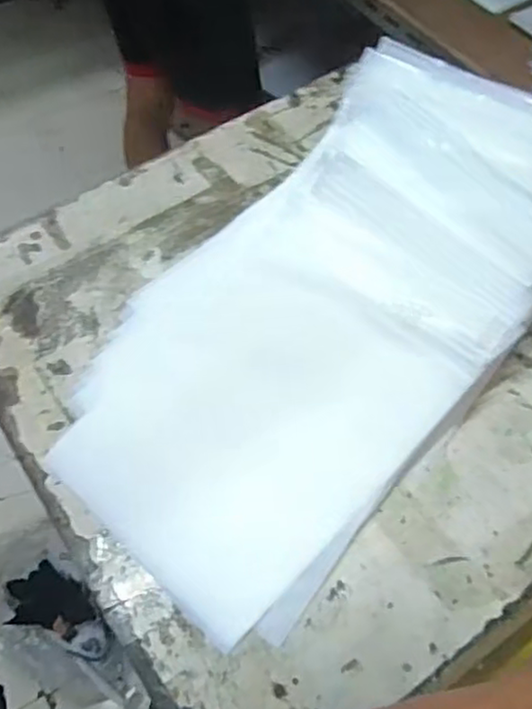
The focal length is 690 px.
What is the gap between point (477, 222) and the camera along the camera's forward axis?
2.321ft

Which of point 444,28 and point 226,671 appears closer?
point 226,671

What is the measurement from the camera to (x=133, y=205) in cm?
82.6

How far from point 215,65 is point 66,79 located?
1050 mm

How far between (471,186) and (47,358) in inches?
18.57

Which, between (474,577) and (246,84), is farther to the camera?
(246,84)

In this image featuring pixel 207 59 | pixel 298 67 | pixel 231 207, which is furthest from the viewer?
pixel 298 67

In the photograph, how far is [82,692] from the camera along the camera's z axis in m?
1.228

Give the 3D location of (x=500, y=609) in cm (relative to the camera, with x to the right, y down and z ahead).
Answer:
(19.7, 21.7, 60.6)

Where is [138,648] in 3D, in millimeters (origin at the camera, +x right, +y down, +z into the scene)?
(-107, 246, 573)

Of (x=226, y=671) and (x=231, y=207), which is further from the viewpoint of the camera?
(x=231, y=207)

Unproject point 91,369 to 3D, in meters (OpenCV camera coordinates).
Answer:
(-0.182, 0.016, 0.707)

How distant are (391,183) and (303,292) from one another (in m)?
0.143

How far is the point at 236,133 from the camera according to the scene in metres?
0.891

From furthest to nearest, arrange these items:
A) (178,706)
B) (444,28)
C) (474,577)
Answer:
(444,28) → (474,577) → (178,706)

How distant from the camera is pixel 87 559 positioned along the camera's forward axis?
610 millimetres

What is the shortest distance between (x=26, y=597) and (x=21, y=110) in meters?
1.479

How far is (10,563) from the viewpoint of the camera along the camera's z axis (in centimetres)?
127.1

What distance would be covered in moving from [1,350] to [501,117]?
594mm

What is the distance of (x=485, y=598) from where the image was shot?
61.2 cm

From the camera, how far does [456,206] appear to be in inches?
28.18

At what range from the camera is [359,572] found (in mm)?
615

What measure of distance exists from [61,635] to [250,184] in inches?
34.16
